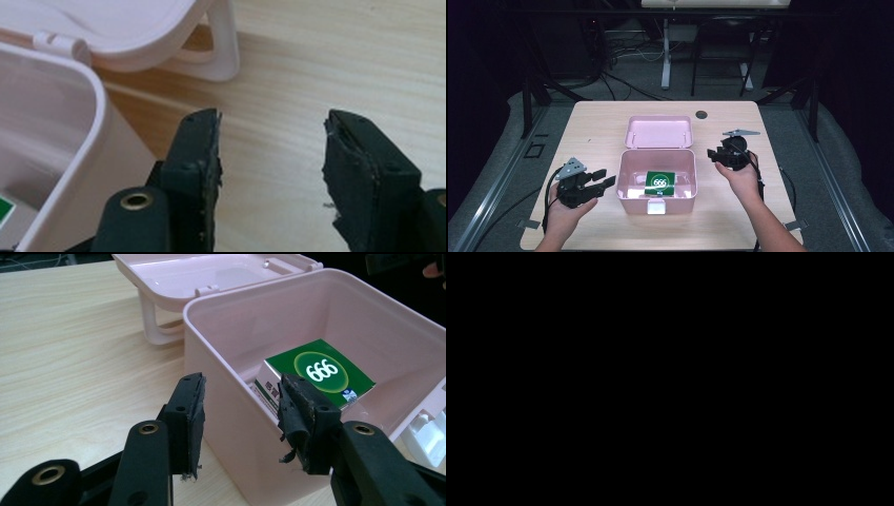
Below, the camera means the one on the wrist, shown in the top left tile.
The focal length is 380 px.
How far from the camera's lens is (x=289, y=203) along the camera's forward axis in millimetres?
229

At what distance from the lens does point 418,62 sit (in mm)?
257

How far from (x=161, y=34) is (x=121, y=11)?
53 millimetres

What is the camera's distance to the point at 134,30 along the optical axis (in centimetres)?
19.3

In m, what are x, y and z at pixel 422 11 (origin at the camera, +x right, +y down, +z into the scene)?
(0.150, -0.086, 0.277)

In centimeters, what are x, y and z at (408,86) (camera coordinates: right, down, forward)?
(12.5, -2.6, 25.0)

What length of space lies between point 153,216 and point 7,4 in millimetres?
193

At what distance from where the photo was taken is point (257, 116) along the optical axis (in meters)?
0.26

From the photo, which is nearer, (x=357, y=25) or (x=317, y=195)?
(x=317, y=195)

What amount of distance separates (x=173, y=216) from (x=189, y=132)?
0.02 metres

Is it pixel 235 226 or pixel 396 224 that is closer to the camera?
pixel 396 224

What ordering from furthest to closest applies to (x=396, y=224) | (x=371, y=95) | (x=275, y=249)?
(x=371, y=95) → (x=275, y=249) → (x=396, y=224)

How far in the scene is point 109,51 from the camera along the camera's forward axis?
0.17 metres

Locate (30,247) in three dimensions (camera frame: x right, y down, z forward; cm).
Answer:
(-4.9, 3.1, 10.0)

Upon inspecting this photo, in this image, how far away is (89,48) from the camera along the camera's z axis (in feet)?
0.56

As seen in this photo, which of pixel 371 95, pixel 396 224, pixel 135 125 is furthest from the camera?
pixel 135 125

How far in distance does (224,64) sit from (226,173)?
0.07m

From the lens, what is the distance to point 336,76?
26.5 cm

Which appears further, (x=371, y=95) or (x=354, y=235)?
(x=371, y=95)

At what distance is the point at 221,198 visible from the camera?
23.9 centimetres

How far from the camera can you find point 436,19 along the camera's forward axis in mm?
270

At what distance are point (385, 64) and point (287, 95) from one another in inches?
2.86
